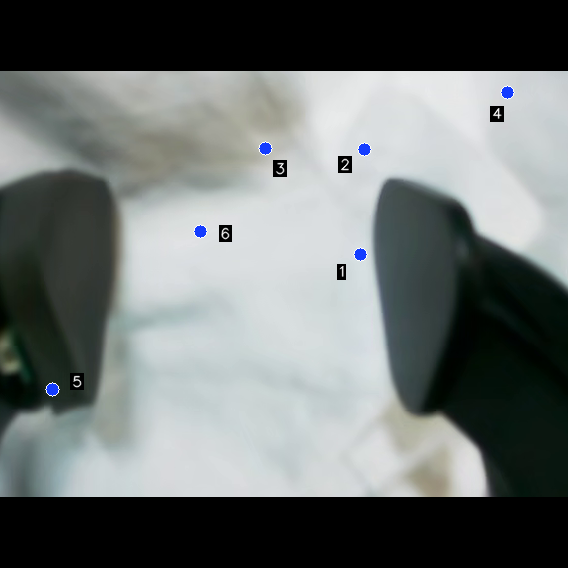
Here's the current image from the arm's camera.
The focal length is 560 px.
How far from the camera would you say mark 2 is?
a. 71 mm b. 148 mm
b
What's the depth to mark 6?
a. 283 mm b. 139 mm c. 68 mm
b
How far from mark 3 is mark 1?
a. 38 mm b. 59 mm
a
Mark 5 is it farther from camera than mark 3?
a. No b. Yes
a
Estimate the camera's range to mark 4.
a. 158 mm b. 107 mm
a
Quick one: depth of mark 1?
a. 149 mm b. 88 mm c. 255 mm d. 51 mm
a
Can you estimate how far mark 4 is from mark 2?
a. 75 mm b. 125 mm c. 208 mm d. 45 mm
d
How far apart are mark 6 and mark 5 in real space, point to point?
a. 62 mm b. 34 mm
a
